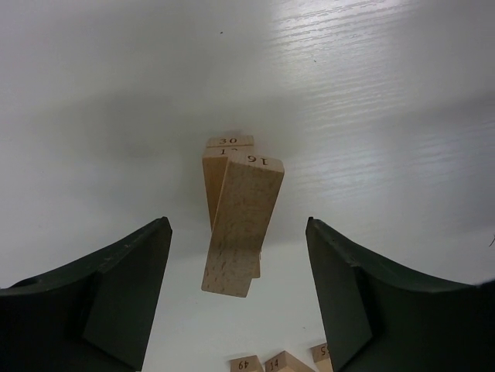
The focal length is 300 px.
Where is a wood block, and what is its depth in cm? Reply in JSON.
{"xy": [253, 177], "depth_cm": 12.6}
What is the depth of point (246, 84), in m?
0.166
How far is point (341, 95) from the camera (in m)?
0.168
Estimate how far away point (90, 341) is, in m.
0.076
